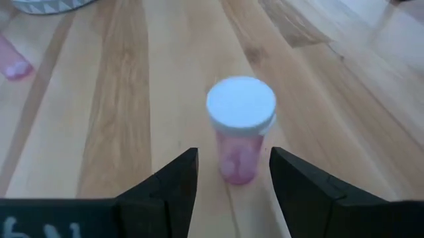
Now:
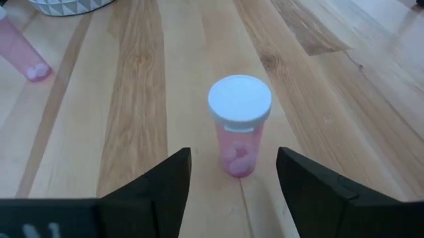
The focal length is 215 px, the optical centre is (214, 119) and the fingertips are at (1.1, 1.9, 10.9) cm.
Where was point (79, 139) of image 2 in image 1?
[59, 137]
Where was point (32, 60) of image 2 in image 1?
[12, 58]
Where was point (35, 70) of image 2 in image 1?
[14, 68]
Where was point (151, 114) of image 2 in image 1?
[134, 108]
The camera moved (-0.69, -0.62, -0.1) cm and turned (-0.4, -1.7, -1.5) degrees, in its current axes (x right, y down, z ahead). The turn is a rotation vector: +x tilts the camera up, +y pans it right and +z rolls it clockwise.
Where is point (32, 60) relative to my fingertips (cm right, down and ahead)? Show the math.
In image 1: (12, 58)
Lens distortion: small
Corrected for the turn = (12, 58) rotated by (0.4, 1.7, 1.5) degrees = (25, 53)
Parallax in x = 25 - 32 = -7 px, too small to triangulate
Estimated depth: about 19.4 cm
Right of the camera: about -16.7 cm
Down from the camera: about -5.5 cm
From the fingertips = (right, down, depth) - fingertips = (-16.7, -5.5, 19.4) - (1.1, 1.9, 10.9) = (-17.8, -7.4, 8.5) cm
Would the fingertips close on that exact spot? no
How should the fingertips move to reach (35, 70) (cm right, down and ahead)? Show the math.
In image 1: (14, 68)
Lens distortion: small
Corrected for the turn = (14, 68) rotated by (0.4, 1.7, 1.5) degrees = (27, 63)
Parallax in x = 27 - 35 = -8 px, too small to triangulate
Estimated depth: about 19.8 cm
Right of the camera: about -16.8 cm
Down from the camera: about -4.6 cm
From the fingertips = (right, down, depth) - fingertips = (-16.8, -4.6, 19.8) - (1.1, 1.9, 10.9) = (-17.9, -6.5, 8.9) cm
Would the fingertips close on that exact spot? no
